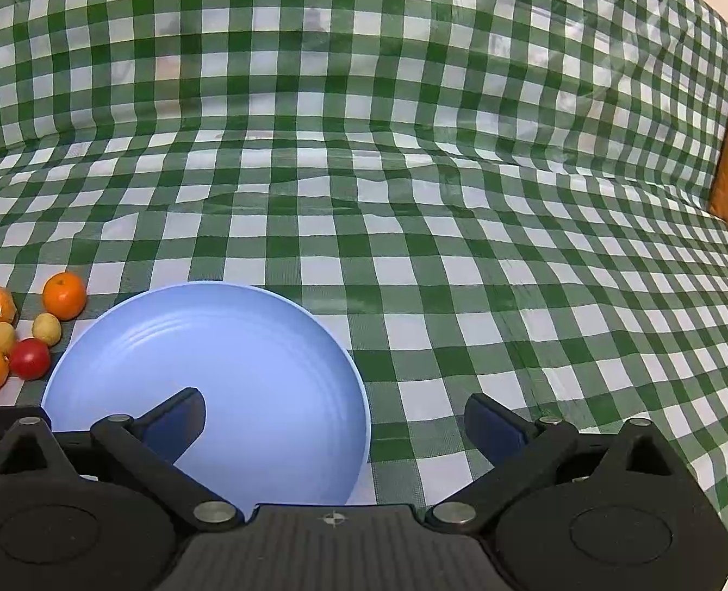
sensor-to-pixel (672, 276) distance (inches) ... 16.8
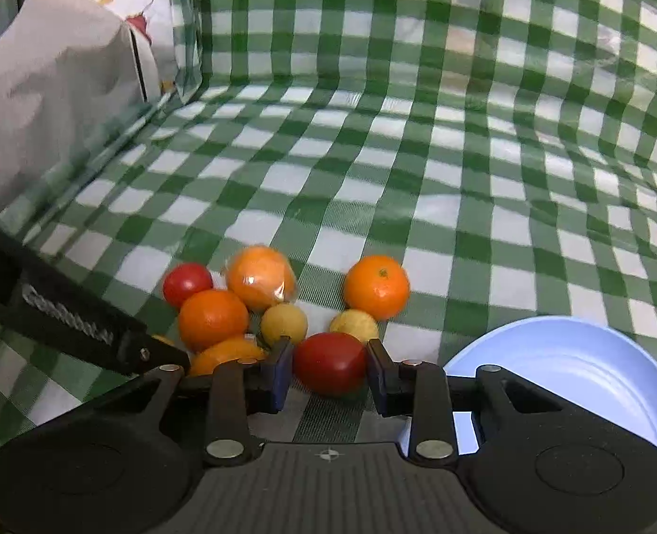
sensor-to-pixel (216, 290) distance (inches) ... 7.1
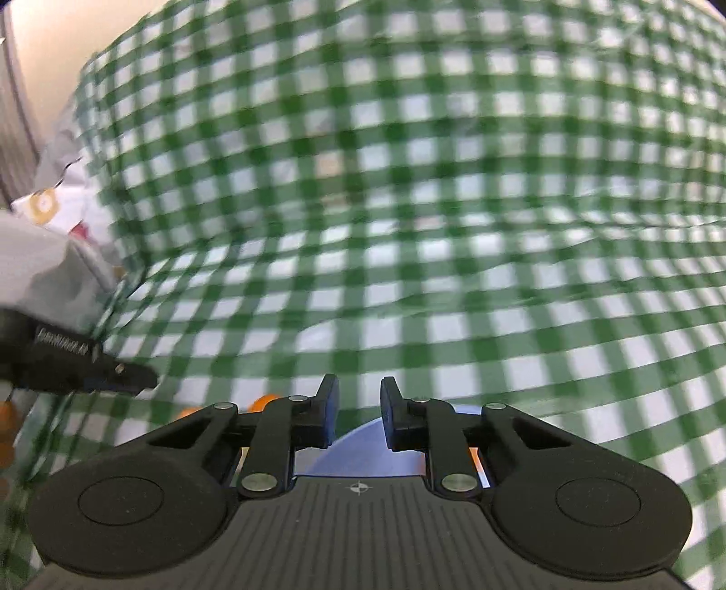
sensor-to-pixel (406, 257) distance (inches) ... 14.9
